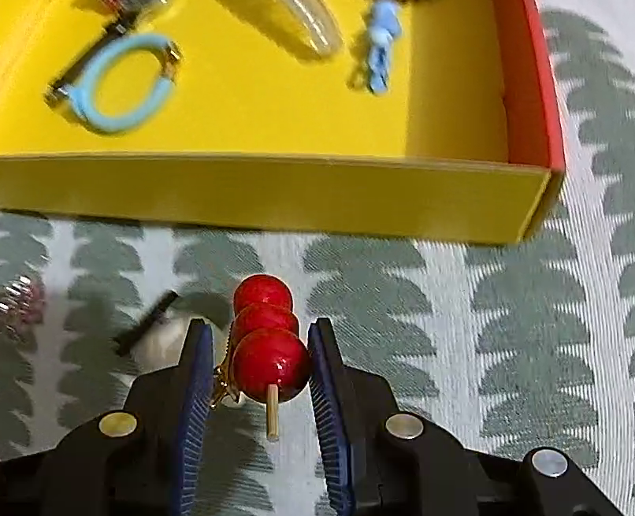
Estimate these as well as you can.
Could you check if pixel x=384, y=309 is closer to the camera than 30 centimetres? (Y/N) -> Y
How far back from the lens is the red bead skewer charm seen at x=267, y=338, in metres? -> ~0.111 metres
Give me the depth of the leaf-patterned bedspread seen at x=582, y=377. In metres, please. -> ~0.166 metres
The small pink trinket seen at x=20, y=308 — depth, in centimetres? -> ~22.2 centimetres
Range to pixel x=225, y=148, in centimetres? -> ~21.2 centimetres
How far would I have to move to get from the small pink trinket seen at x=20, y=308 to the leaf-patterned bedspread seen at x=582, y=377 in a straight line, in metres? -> ~0.265 metres
